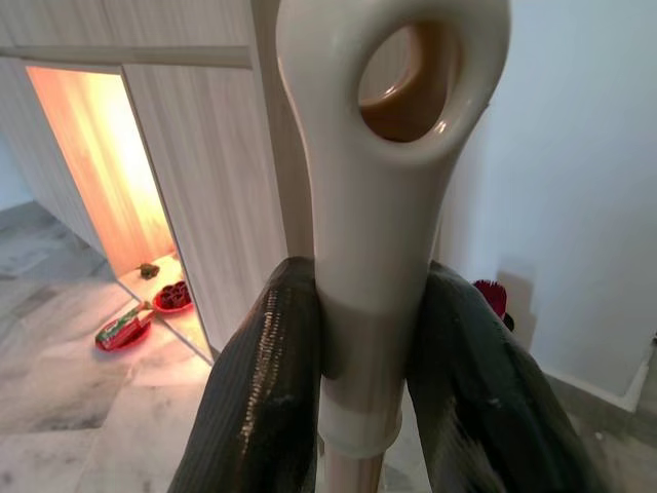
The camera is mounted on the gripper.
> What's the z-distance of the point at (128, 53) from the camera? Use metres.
0.675 m
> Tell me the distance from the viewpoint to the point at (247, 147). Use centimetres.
56.2 cm
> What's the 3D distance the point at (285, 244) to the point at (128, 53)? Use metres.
0.413 m
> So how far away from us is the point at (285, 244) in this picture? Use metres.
0.607 m
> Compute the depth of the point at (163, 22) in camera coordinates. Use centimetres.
56.6 cm
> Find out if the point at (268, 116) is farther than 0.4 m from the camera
Yes
